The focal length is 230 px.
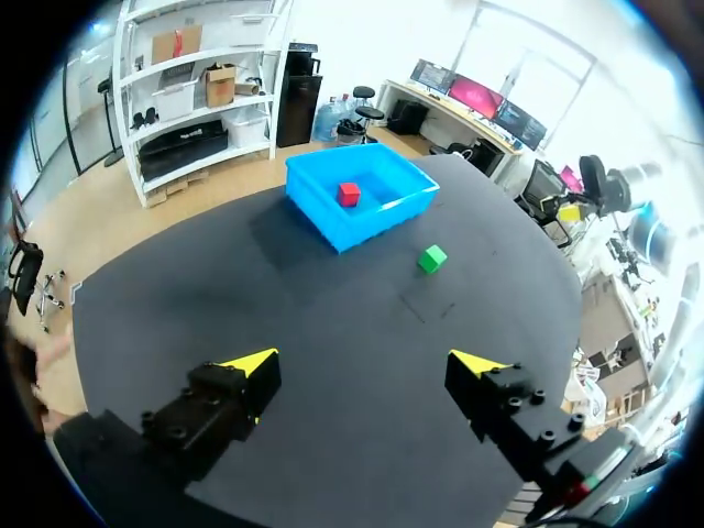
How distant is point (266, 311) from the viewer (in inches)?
10.02

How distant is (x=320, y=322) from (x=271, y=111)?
1.767 metres

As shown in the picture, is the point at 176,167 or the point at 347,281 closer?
the point at 347,281

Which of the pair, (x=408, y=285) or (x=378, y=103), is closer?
(x=408, y=285)

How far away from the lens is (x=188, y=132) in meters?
1.097

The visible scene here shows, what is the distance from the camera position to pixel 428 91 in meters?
2.076

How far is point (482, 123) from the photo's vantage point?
1902 mm

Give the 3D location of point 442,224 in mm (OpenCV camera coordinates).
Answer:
(163, -90, 446)

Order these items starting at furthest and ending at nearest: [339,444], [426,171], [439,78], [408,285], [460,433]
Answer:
[439,78], [426,171], [408,285], [460,433], [339,444]

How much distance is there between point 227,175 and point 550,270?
75.07 inches

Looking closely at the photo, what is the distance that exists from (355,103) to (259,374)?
257.3 cm

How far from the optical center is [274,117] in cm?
136.3

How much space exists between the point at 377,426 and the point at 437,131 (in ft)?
10.257

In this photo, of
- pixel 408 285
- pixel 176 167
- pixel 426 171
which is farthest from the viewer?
pixel 176 167

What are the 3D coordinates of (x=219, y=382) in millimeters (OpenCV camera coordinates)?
(-52, 41, 64)

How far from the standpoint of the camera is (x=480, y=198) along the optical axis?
58.6cm

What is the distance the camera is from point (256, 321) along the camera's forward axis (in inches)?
9.61

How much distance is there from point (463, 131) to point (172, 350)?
119.67 inches

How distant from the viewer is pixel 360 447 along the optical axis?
187 millimetres

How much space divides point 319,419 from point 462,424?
179 millimetres

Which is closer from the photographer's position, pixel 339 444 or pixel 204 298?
pixel 339 444

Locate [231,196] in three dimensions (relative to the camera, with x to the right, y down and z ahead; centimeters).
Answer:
(-86.3, -47.9, 129.7)

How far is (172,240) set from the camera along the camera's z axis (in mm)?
264
